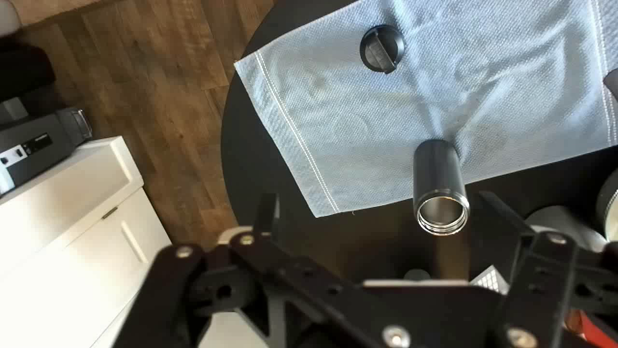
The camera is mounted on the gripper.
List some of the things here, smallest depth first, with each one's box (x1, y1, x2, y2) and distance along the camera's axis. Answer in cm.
metal cup: [413, 140, 470, 235]; 57.1 cm
black bottle lid: [360, 25, 405, 74]; 57.3 cm
light blue cloth: [236, 0, 618, 217]; 62.3 cm
white cabinet: [0, 138, 170, 348]; 169.2 cm

